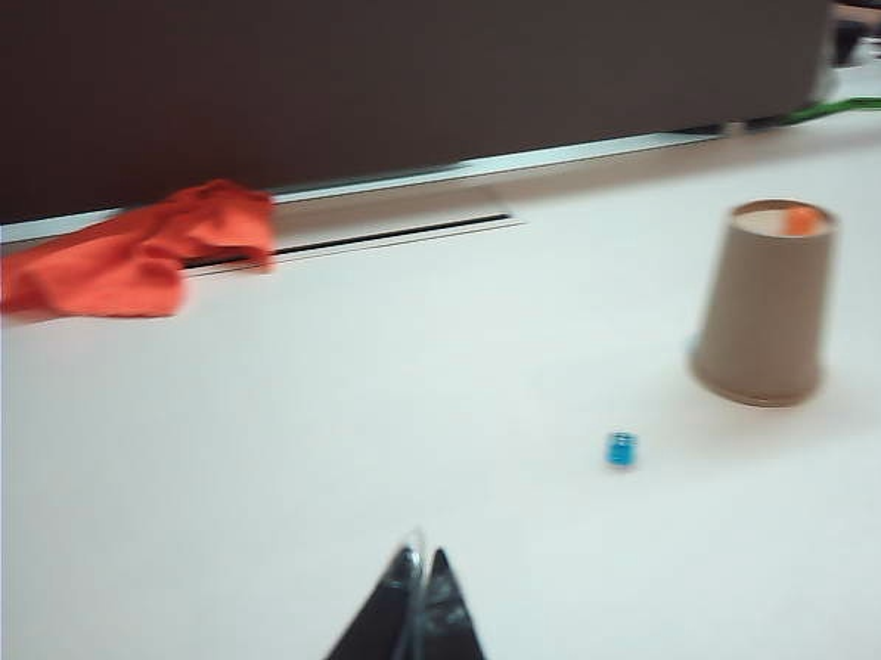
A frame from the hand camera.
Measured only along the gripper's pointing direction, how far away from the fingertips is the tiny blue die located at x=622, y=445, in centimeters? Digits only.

18.6

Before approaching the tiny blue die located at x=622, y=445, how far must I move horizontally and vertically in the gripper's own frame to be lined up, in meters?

right 0.073; down 0.135

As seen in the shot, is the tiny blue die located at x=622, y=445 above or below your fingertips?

above

